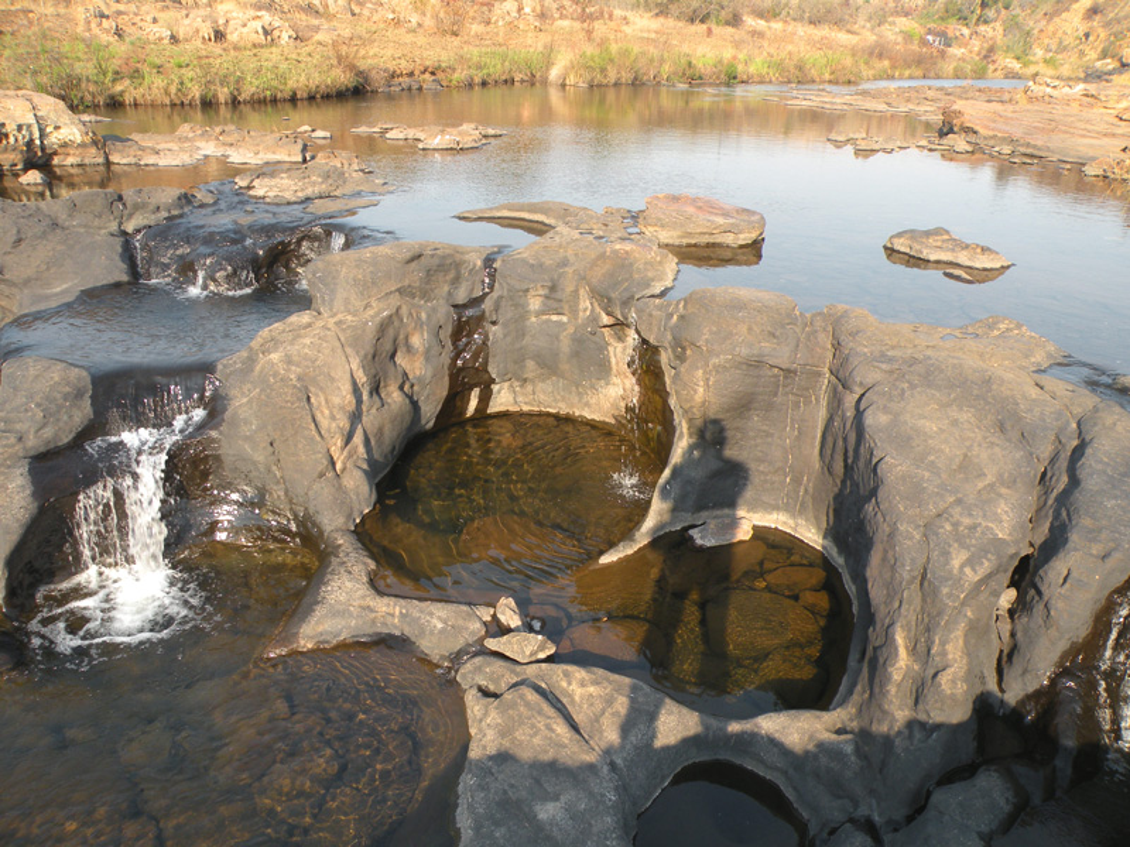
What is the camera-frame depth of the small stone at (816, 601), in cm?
639.3
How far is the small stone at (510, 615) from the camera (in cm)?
604.7
